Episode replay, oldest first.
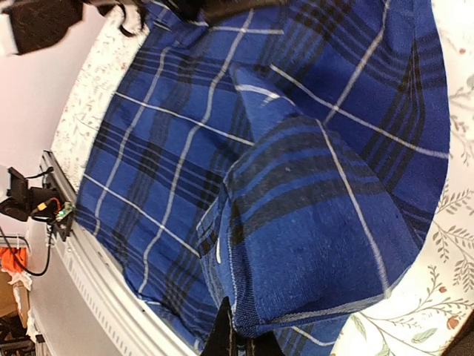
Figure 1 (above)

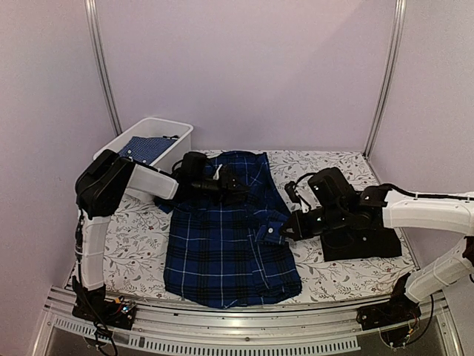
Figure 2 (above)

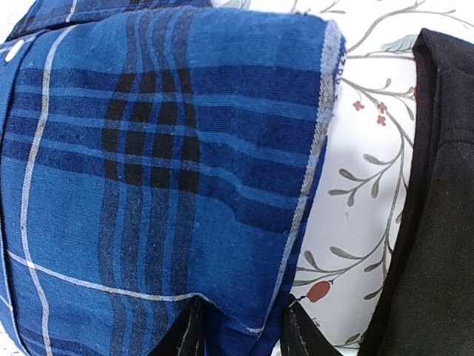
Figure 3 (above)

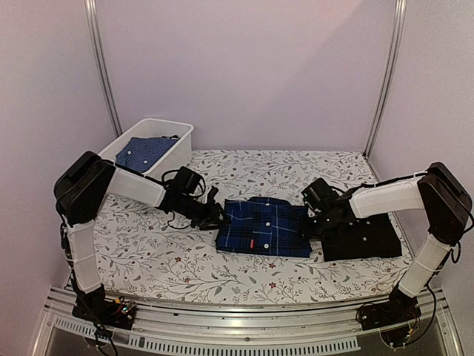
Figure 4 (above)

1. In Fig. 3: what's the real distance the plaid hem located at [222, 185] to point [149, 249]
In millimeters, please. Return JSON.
{"answer_mm": 37}
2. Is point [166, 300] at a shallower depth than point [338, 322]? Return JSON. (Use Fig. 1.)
{"answer": false}
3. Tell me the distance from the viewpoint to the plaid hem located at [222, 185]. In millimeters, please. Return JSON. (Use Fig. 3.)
{"answer_mm": 81}
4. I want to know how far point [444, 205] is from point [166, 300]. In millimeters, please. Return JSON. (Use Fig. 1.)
{"answer_mm": 284}
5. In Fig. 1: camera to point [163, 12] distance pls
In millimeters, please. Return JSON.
{"answer_mm": 304}
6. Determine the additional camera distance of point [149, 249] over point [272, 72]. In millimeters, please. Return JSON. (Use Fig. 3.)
{"answer_mm": 24}
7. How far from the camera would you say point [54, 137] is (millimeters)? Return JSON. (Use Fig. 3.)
{"answer_mm": 83}
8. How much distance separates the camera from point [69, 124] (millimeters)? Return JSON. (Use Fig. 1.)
{"answer_mm": 477}
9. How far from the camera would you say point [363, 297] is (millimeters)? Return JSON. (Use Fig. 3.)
{"answer_mm": 88}
